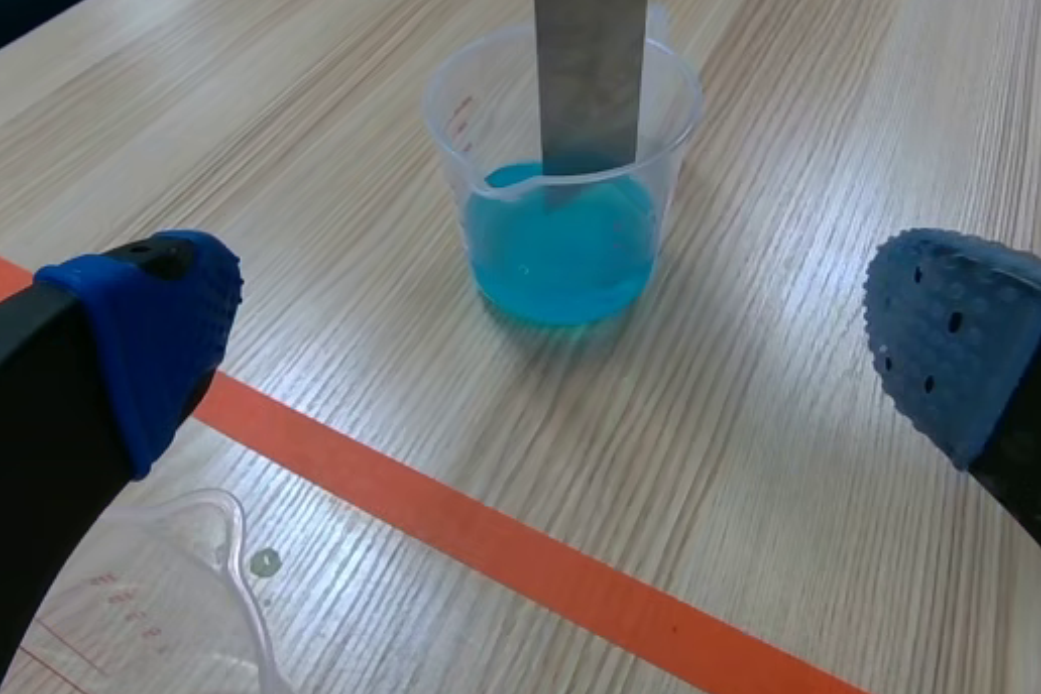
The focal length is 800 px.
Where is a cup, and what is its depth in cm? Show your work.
Location: (561, 247)
Edges: (441, 165), (672, 189)
Size in pixels = sqrt((672 - 441)^2 + (189 - 165)^2) = 232 px
Actual size: about 7.9 cm
Distance = focal length * actual size / size in pixels = 800 * 7.9 / 232 = 27.2 cm
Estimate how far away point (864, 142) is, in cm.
37.0
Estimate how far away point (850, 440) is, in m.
0.263
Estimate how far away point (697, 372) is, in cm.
28.8
